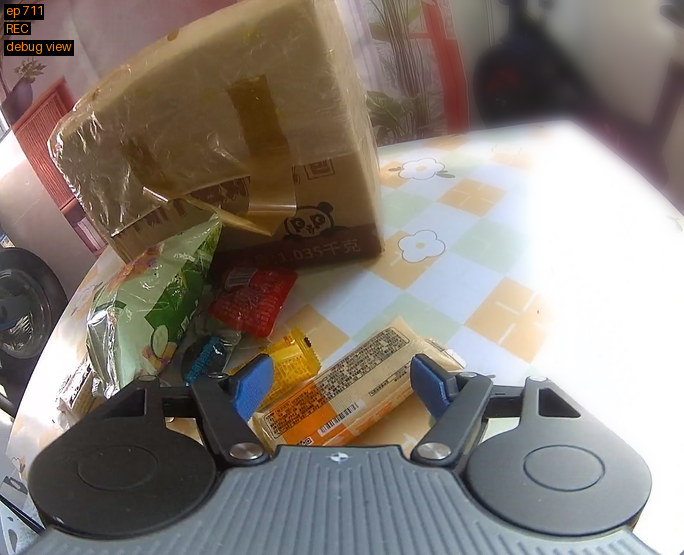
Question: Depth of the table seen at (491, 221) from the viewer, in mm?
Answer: Roughly 262 mm from the viewpoint.

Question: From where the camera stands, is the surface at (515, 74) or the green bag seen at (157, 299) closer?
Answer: The green bag seen at (157, 299) is closer.

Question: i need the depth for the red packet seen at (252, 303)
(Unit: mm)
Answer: I'd say 252 mm.

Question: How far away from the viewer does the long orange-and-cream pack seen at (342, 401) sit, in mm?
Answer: 154 mm, roughly.

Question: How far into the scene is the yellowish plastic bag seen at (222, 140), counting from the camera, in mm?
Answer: I'd estimate 198 mm.

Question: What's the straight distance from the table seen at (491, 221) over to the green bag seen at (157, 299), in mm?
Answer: Just about 279 mm.

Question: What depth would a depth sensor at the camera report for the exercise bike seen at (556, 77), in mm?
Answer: Roughly 675 mm.

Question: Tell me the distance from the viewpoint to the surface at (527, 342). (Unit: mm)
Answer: Approximately 178 mm.

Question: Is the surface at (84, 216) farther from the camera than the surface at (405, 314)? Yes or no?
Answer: Yes.

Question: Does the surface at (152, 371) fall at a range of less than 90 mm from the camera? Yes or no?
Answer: No.

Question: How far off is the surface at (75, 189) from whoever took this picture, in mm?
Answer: 228 mm from the camera.

